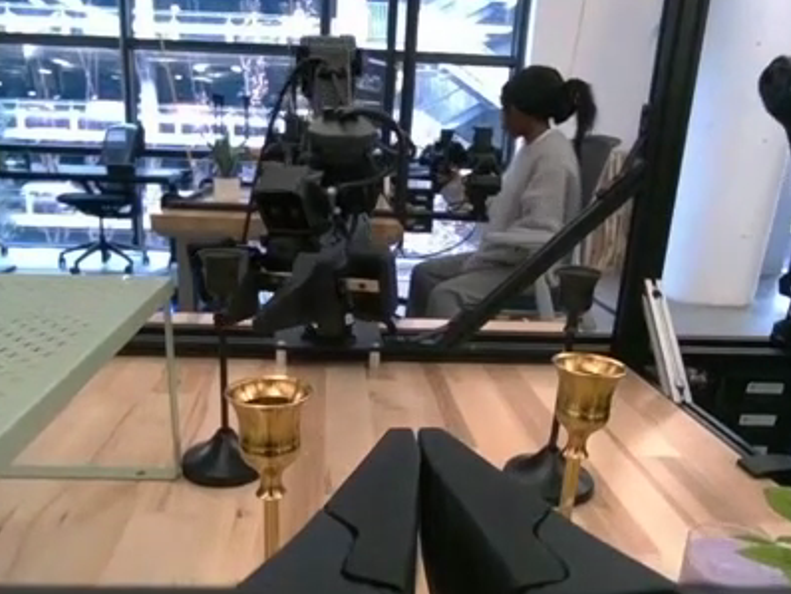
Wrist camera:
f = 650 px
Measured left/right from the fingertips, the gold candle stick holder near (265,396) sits 0.05 m left.
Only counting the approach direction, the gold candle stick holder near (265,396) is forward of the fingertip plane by 0.13 m.
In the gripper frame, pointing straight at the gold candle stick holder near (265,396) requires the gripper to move down.
